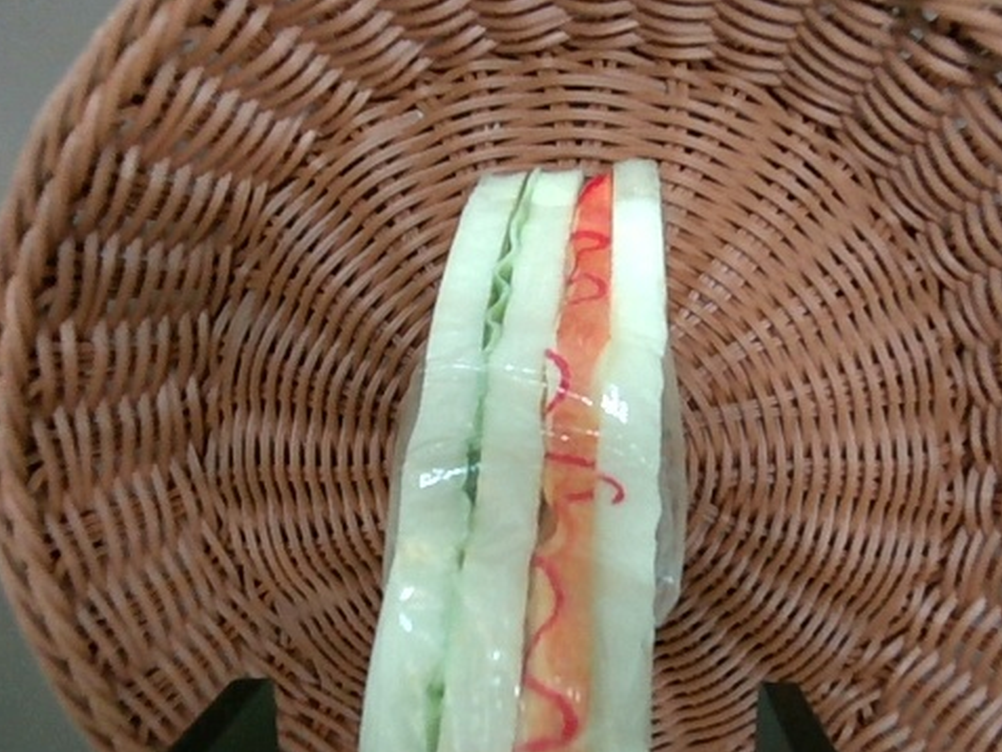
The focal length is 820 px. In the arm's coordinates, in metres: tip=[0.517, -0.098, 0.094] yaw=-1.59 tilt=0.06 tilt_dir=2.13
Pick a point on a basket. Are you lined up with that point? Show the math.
Basket: at (912, 337)
Going straight down, the gripper lands at: (522, 694)
Error right in the image ~ 0.100 m
Error up in the image ~ 0.064 m
Image right, in the arm's axes = (cos(yaw), sin(yaw)) = (cos(-1.59), sin(-1.59)) = (-0.019, -1.000)
Image up, in the arm's axes = (-sin(yaw), cos(yaw)) = (1.000, -0.019)
Move = error right * image right + error up * image up = 0.100 * (-0.019, -1.000) + 0.064 * (1.000, -0.019) = (0.062, -0.101) m
Goal = tip + move = (0.517, -0.098) + (0.062, -0.101) = (0.579, -0.199) m
Distance to move = sqrt(0.062**2 + (-0.101)**2) = 0.119 m
Lined up (within 0.02 m)? 0.119 >= 0.02, so no
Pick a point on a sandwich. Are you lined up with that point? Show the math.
Sandwich: at (526, 547)
Going straight down, the gripper lands at: (522, 694)
Error right in the image ~ 0.003 m
Error up in the image ~ 0.034 m
Image right, in the arm's axes = (cos(yaw), sin(yaw)) = (cos(-1.59), sin(-1.59)) = (-0.019, -1.000)
Image up, in the arm's axes = (-sin(yaw), cos(yaw)) = (1.000, -0.019)
Move = error right * image right + error up * image up = 0.003 * (-0.019, -1.000) + 0.034 * (1.000, -0.019) = (0.034, -0.004) m
Goal = tip + move = (0.517, -0.098) + (0.034, -0.004) = (0.551, -0.102) m
Distance to move = sqrt(0.034**2 + (-0.004)**2) = 0.034 m
Lined up (within 0.02 m)? 0.034 >= 0.02, so no
